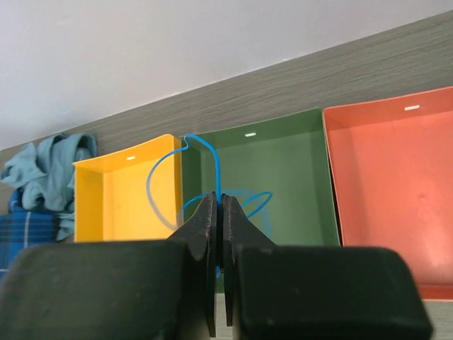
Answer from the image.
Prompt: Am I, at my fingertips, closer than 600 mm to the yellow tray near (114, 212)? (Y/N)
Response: Y

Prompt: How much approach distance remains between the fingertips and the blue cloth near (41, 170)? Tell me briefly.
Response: Around 203 mm to go.

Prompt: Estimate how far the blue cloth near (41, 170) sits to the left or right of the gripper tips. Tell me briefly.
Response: Roughly 302 mm to the left.

